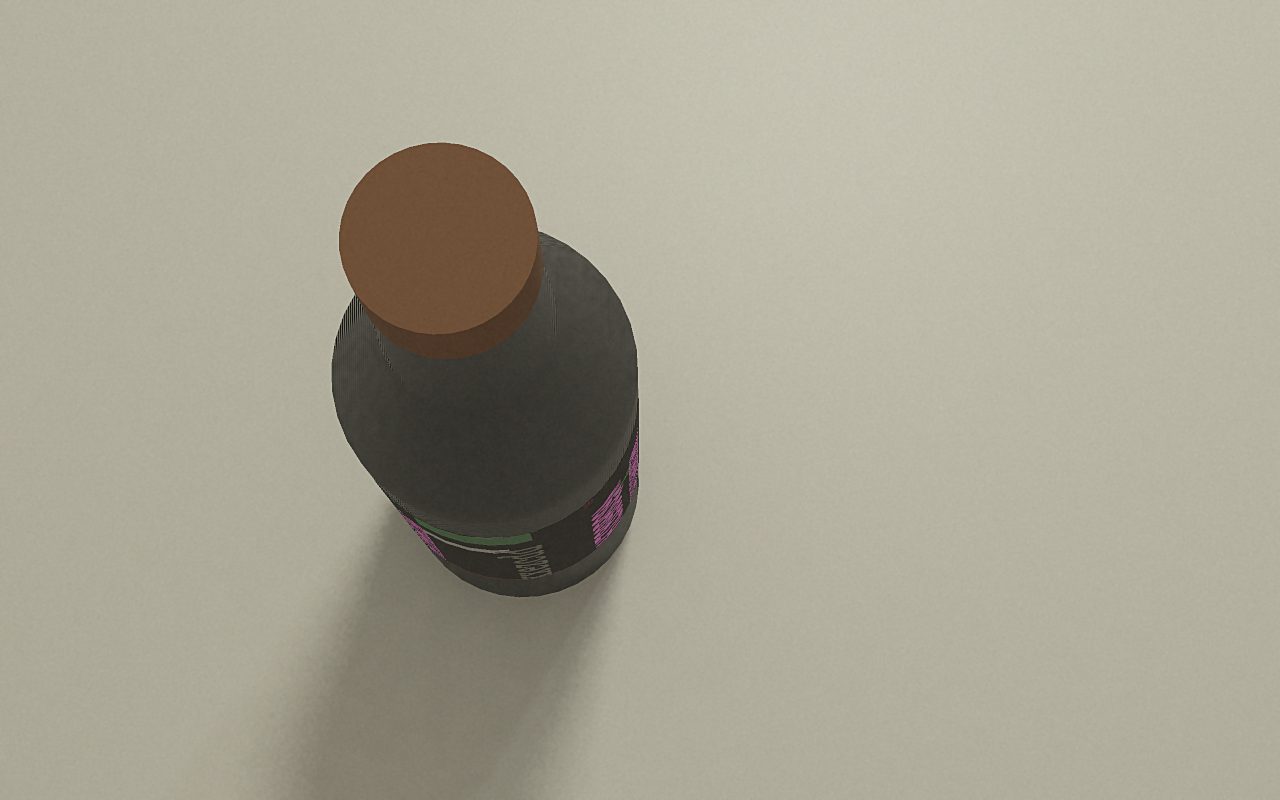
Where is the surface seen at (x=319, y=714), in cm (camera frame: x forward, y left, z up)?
(52.1, 8.2, -8.0)

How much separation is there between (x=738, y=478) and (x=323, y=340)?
116mm

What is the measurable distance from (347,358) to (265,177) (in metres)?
0.18

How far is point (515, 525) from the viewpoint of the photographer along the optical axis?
15.79 inches

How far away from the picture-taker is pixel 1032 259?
21.46 inches

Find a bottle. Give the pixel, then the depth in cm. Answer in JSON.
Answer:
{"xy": [485, 374], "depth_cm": 33.5}

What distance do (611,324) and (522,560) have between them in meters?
0.08

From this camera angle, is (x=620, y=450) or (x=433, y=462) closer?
(x=433, y=462)

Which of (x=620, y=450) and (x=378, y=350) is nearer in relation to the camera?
(x=378, y=350)

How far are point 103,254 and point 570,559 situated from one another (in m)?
0.16

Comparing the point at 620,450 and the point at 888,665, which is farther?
the point at 888,665

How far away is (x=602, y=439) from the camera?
1.274ft

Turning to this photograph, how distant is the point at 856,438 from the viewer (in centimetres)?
53.5

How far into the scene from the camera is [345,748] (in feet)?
1.70

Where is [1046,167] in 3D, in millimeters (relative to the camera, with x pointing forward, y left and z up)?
(550, -110, 63)

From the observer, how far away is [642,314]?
1.778 ft

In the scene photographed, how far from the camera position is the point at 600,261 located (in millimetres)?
545

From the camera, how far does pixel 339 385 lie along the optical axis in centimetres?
39.0
